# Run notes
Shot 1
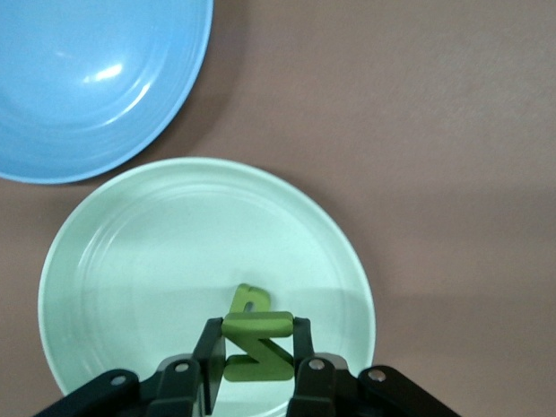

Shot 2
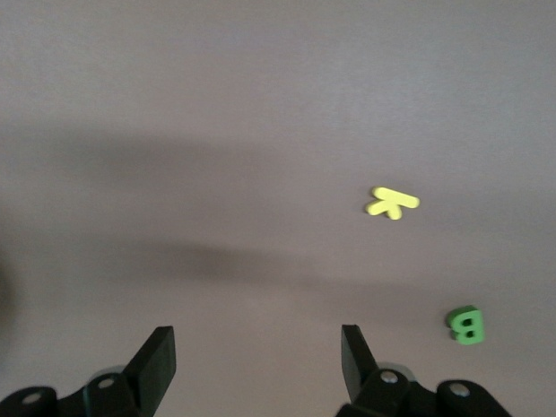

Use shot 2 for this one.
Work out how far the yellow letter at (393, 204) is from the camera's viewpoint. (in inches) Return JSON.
{"estimate_in": 10.1}

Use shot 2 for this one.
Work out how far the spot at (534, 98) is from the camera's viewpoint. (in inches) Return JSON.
{"estimate_in": 9.8}

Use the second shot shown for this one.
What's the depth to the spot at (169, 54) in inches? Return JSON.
{"estimate_in": 9.2}

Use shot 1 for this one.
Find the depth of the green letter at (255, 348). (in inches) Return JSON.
{"estimate_in": 5.8}

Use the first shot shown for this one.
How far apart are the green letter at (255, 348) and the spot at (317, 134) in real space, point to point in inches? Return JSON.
{"estimate_in": 4.9}

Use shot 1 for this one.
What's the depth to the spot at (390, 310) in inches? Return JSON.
{"estimate_in": 8.6}

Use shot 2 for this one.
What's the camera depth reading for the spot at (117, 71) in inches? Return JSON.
{"estimate_in": 9.2}

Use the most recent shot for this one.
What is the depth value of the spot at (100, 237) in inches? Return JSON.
{"estimate_in": 10.3}

